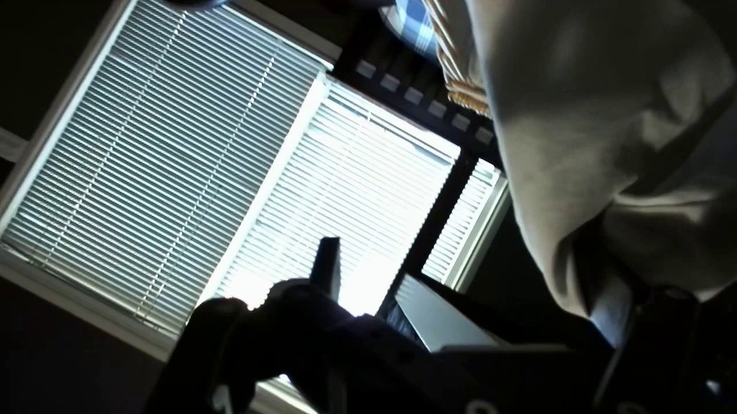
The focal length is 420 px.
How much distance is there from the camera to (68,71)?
153.9 centimetres

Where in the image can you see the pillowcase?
(582, 133)

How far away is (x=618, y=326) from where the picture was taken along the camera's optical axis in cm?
12.9

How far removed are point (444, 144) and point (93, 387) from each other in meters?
1.499

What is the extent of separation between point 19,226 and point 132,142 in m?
0.479

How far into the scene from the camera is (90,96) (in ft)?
5.037

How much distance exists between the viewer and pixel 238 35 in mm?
1582

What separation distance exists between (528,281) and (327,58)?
3.625 feet

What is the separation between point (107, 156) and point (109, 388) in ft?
2.665

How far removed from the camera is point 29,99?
152.1 cm

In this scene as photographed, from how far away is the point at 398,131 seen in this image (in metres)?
1.598

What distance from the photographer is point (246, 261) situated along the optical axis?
5.002 feet

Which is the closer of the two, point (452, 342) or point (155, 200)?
point (452, 342)

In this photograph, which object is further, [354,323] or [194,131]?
[194,131]

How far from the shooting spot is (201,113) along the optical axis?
155.0cm

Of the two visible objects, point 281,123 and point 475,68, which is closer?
point 475,68

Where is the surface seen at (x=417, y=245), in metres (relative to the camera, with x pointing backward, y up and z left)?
(-1.516, -0.132, -0.166)

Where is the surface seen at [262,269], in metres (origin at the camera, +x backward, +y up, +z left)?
(-1.525, -0.220, 0.393)
